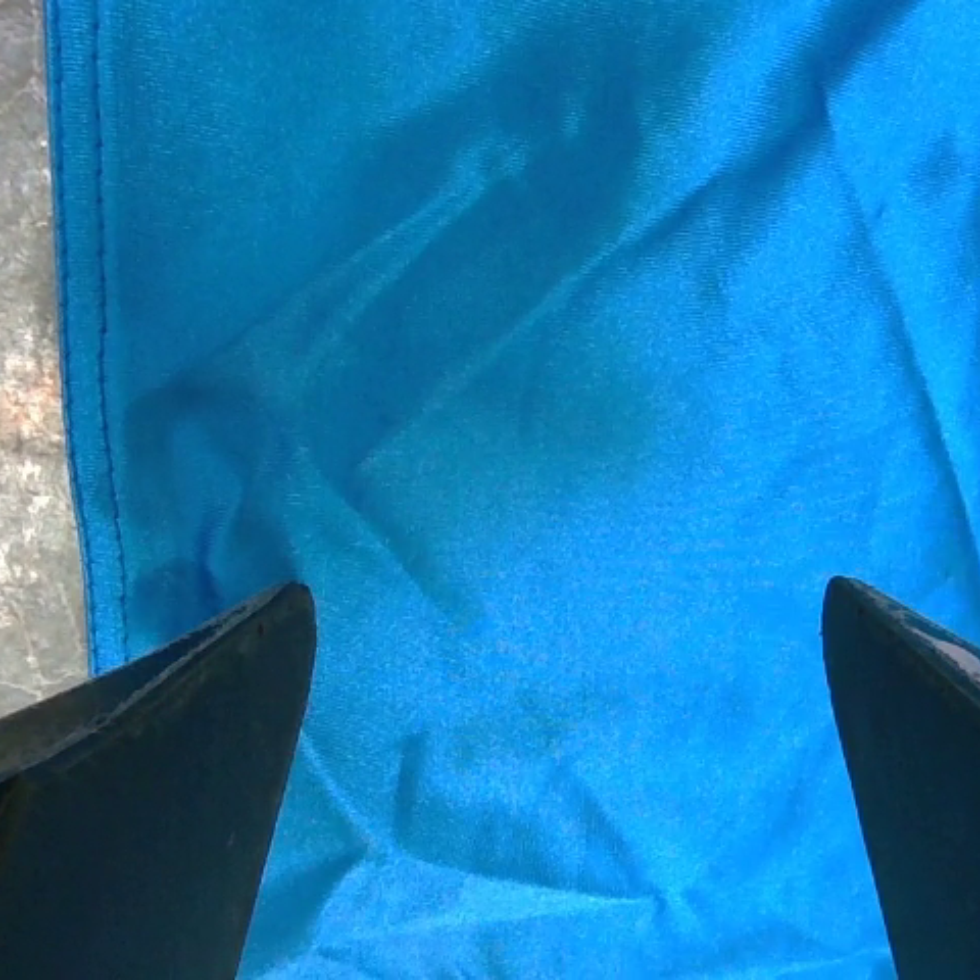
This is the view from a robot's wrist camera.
Determine the left-right offset of the bright blue wrinkly cloth napkin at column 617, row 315 from the fingertips. Answer in cm. Roughly is fine.
-> right 1 cm
What's the remaining forward stroke to the bright blue wrinkly cloth napkin?
A: 9 cm B: 2 cm C: 5 cm D: 1 cm
-> C
